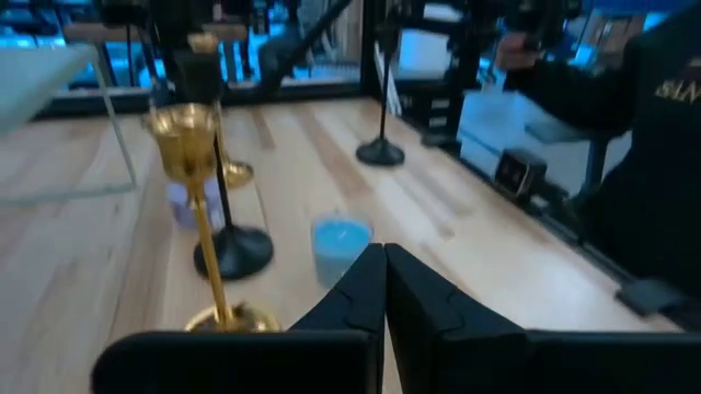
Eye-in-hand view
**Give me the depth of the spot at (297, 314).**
27.9 centimeters

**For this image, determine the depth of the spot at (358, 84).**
78.9 centimeters

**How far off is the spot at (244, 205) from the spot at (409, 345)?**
36.1 centimeters

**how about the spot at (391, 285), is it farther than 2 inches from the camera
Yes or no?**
Yes

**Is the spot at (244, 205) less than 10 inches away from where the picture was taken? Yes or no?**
No

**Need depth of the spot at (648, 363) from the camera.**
3.5 centimeters

